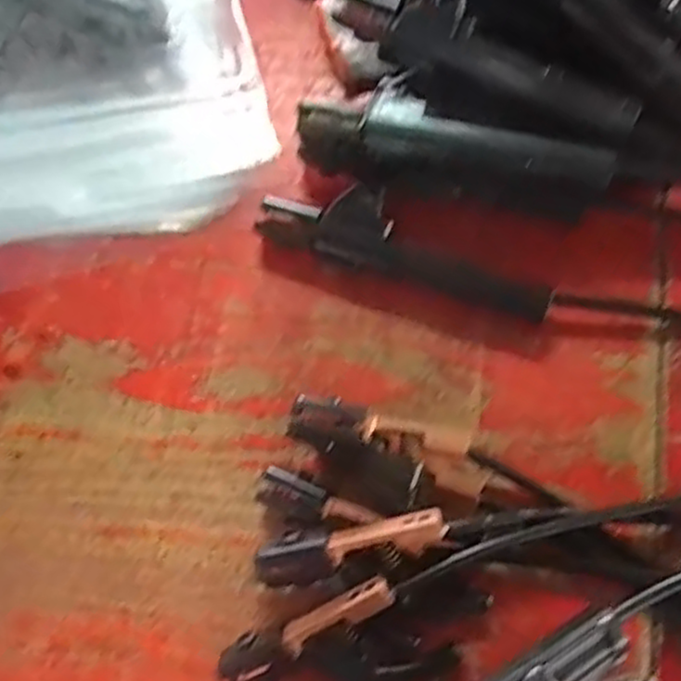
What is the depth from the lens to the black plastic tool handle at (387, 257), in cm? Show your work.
Edges: (263, 198), (554, 296)
Actual span across the line of sight ≈ 20.2 cm
Span in the image = √((554 − 263)² + (296 − 198)²) = 307 px
Focal length ≈ 740 px
Distance from the camera = focal length × actual span ÷ span in the image = 740 × 20.2 ÷ 307 = 48.7 cm
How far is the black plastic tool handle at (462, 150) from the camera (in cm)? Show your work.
Edges: (297, 127), (624, 176)
Actual span across the line of sight ≈ 21.7 cm
Span in the image = √((624 − 297)² + (176 − 127)²) = 331 px
Distance from the camera = focal length × actual span ÷ span in the image = 740 × 21.7 ÷ 331 = 48.5 cm
